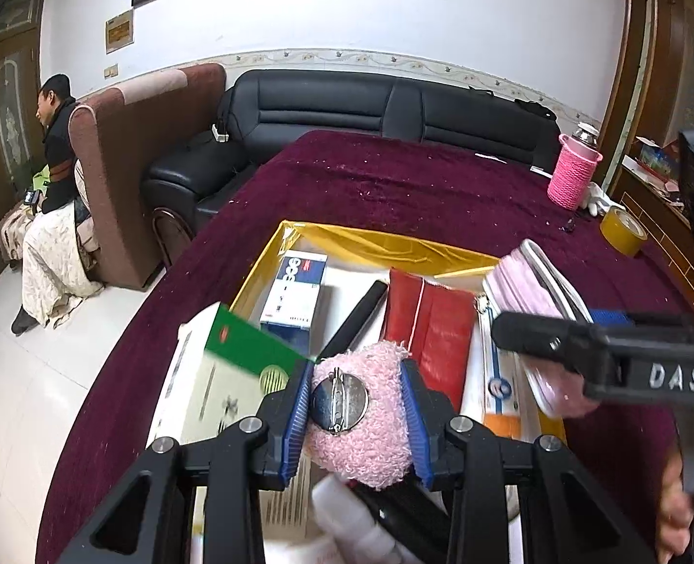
the point at (423, 305) to the black stick at (357, 317) straight line (centimetres): 5.2
pink fluffy brooch pixel: (377, 444)
camera depth of the point at (158, 442) (centimetres): 6.4
red pouch pixel: (431, 322)
can see the green-and-white carton: True
